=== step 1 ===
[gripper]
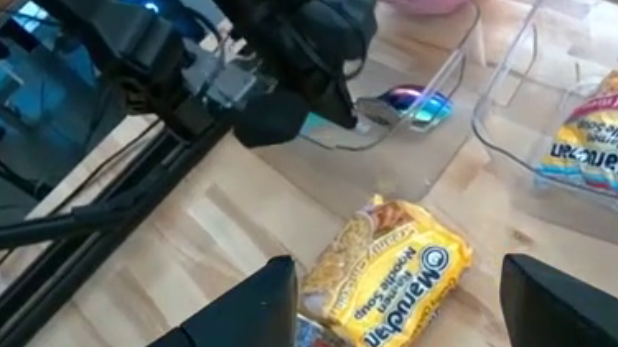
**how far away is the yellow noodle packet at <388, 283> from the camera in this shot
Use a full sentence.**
The scene depth at the yellow noodle packet at <388, 283> is 1.3 ft.

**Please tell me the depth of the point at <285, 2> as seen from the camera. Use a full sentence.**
From the viewpoint of this photo, the point at <285, 2> is 1.4 ft away.

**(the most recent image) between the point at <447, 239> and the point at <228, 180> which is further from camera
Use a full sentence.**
Between the point at <447, 239> and the point at <228, 180>, the one lying at greater depth is the point at <228, 180>.

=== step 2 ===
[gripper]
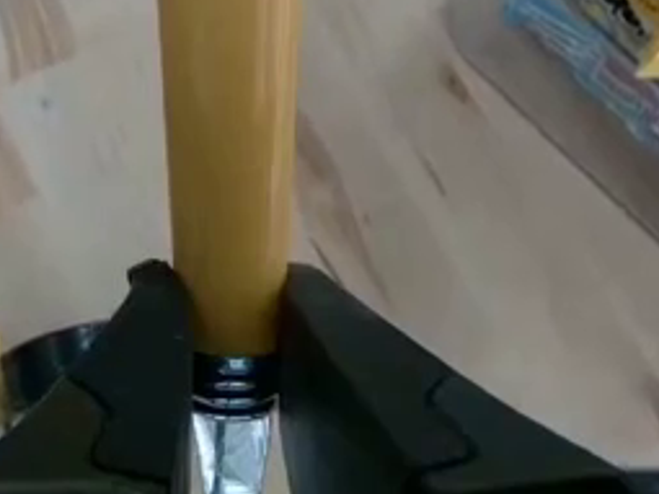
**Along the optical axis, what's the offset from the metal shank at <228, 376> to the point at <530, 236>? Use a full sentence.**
From the camera, the point at <530, 236> is more distant than the metal shank at <228, 376> by 0.8 ft.

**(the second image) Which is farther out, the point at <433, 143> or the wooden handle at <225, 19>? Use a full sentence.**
Of the point at <433, 143> and the wooden handle at <225, 19>, the one farther from the camera is the point at <433, 143>.

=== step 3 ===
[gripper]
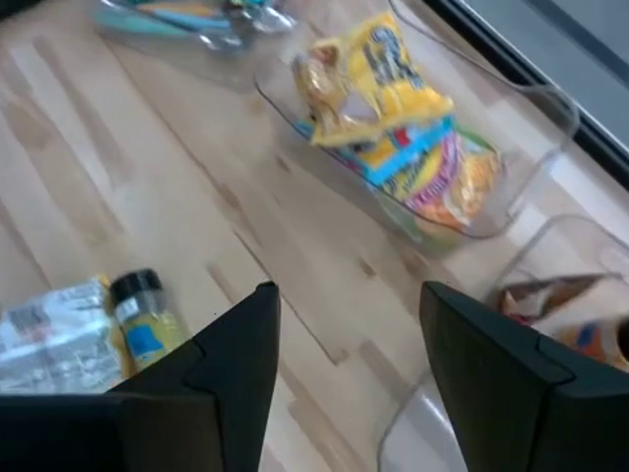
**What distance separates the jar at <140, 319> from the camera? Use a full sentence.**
The distance between the lens and the jar at <140, 319> is 1.2 ft.

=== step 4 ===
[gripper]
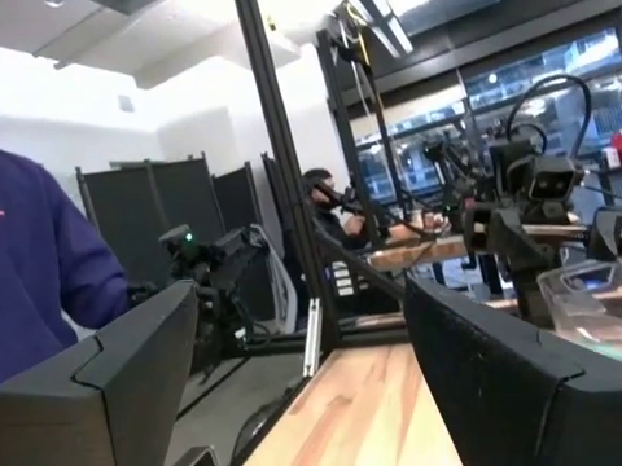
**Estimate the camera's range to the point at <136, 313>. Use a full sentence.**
The point at <136, 313> sits 0.3 ft from the camera.

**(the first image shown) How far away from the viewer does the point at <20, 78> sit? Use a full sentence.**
The camera is separated from the point at <20, 78> by 9.8 ft.

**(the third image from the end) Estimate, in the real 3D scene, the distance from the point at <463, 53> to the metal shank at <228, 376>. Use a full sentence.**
The distance of the point at <463, 53> from the metal shank at <228, 376> is about 0.9 ft.

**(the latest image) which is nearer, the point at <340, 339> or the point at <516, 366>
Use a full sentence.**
The nearer to the camera, of the point at <340, 339> and the point at <516, 366>, is the point at <516, 366>.

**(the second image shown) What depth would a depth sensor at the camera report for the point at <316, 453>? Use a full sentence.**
The camera's distance to the point at <316, 453> comes out to 0.3 ft.

